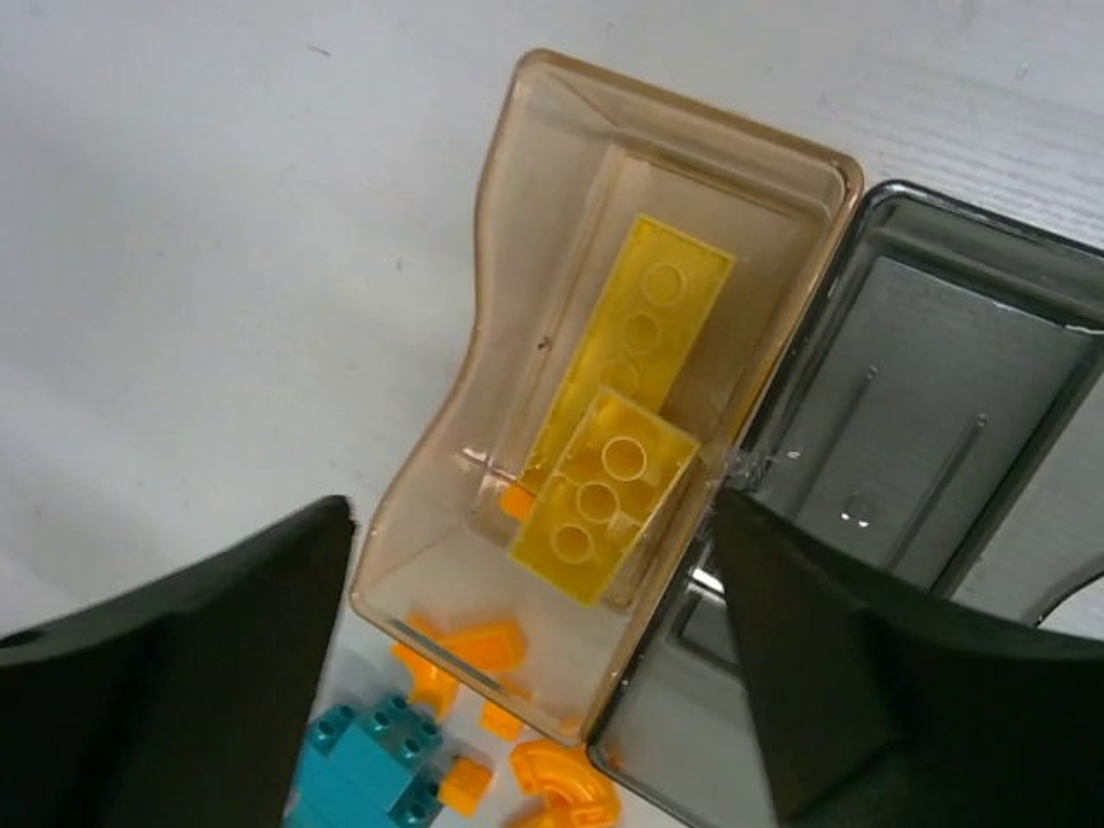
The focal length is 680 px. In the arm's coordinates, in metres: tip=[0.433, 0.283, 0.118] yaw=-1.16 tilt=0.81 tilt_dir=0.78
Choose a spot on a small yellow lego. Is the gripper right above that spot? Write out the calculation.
Small yellow lego: at (627, 457)
Where the gripper would land: (598, 465)
Error right in the picture ≈ 0.008 m
Error up in the picture ≈ 0.003 m
Picture right, in the arm's axes = (cos(yaw), sin(yaw)) = (cos(-1.16), sin(-1.16)) = (0.399, -0.917)
Picture up, in the arm's axes = (-sin(yaw), cos(yaw)) = (0.917, 0.399)
Move = error right × picture right + error up × picture up = 0.008 × (0.399, -0.917) + 0.003 × (0.917, 0.399) = (0.006, -0.006) m
Goal = tip + move = (0.433, 0.283) + (0.006, -0.006) = (0.439, 0.277) m
Distance to move = √(0.006² + (-0.006)²) = 0.008 m
Lined up (within 0.02 m)? 0.008 < 0.02, so yes
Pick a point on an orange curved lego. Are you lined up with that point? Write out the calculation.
Orange curved lego: at (558, 771)
Where the gripper would land: (598, 465)
Error right in the picture ≈ -0.027 m
Error up in the picture ≈ -0.122 m
Picture right, in the arm's axes = (cos(yaw), sin(yaw)) = (cos(-1.16), sin(-1.16)) = (0.399, -0.917)
Picture up, in the arm's axes = (-sin(yaw), cos(yaw)) = (0.917, 0.399)
Move = error right × picture right + error up × picture up = -0.027 × (0.399, -0.917) + (-0.122) × (0.917, 0.399) = (-0.123, -0.024) m
Goal = tip + move = (0.433, 0.283) + (-0.123, -0.024) = (0.310, 0.259) m
Distance to move = √((-0.123)² + (-0.024)²) = 0.125 m
Lined up (within 0.02 m)? 0.125 ≥ 0.02, so no
